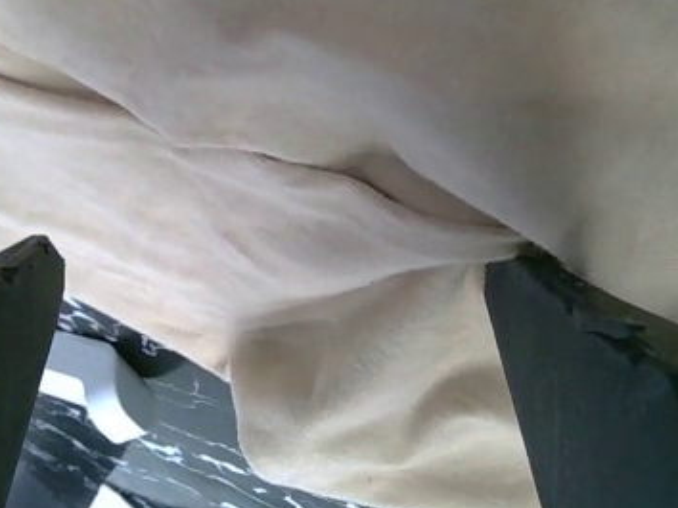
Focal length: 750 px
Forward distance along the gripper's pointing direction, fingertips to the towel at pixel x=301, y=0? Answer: 1.7 cm from the fingertips.
